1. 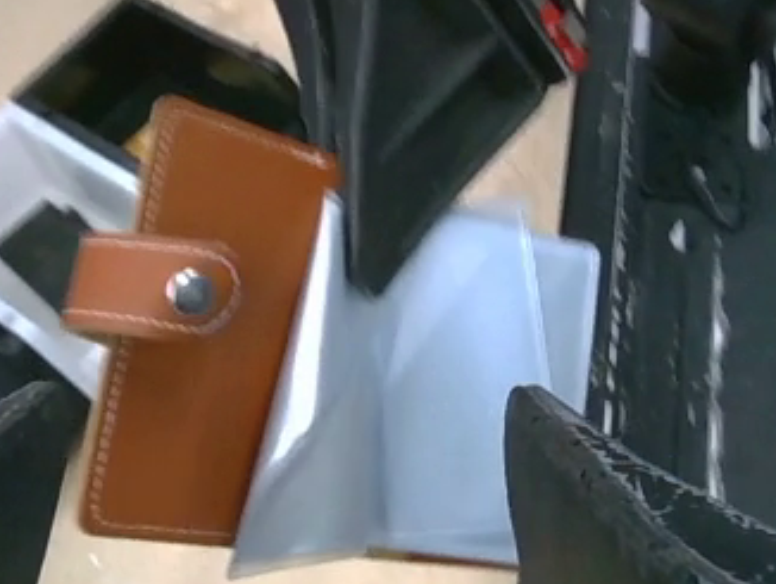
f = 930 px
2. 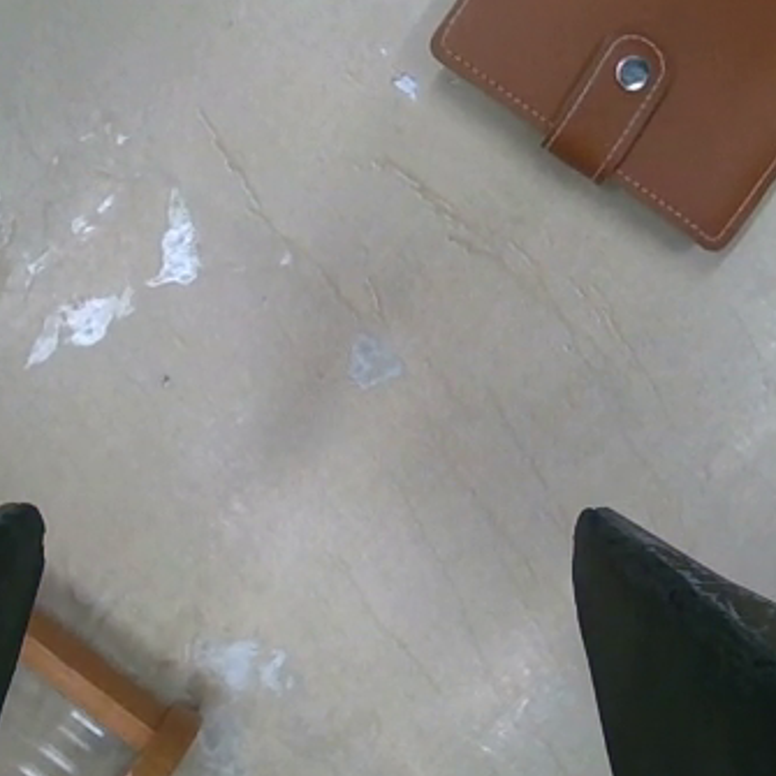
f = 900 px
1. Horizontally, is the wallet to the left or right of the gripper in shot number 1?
left
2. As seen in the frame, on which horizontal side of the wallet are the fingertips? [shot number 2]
left
